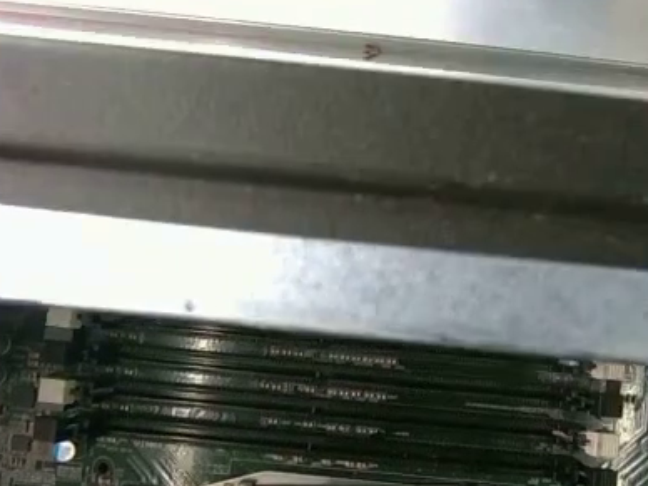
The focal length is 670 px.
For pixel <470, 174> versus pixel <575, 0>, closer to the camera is pixel <470, 174>.
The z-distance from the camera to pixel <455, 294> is 46 mm.
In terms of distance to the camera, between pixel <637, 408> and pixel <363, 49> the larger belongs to pixel <363, 49>.
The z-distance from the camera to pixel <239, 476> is 191 mm.
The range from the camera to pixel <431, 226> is 46 mm.
